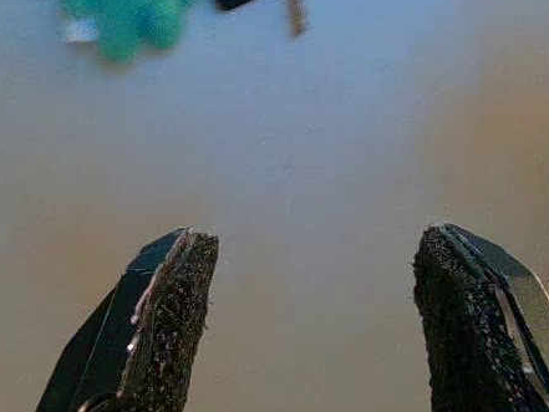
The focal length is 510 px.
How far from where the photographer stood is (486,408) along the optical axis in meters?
0.08

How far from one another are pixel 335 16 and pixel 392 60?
56 millimetres

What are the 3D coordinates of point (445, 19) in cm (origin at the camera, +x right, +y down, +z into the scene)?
(11.7, -12.9, 34.4)

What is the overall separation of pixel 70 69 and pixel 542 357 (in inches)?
11.91

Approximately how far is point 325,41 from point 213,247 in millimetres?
255

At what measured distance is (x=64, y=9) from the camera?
0.926 feet

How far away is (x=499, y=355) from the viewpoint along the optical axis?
7.5cm

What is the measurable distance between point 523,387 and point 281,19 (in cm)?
28.7

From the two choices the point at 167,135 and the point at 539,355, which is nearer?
the point at 539,355

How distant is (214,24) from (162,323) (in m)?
0.26

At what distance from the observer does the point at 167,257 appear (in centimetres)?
9.1

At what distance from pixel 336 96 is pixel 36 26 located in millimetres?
199

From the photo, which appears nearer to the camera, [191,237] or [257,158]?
[191,237]

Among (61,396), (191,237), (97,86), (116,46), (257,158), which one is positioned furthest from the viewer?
(257,158)

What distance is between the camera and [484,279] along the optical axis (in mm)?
85

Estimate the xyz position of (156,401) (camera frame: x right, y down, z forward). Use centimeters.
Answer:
(-1.8, 2.9, 7.6)

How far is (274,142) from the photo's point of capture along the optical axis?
36.8cm

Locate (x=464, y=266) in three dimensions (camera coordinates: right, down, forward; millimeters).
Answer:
(34, 11, 91)

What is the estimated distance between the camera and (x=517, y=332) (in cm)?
7.6

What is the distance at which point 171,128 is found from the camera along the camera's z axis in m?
0.34

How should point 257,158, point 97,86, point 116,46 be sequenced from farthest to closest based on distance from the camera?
point 257,158 > point 97,86 > point 116,46

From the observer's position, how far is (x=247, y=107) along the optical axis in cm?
34.7

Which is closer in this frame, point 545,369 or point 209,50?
point 545,369
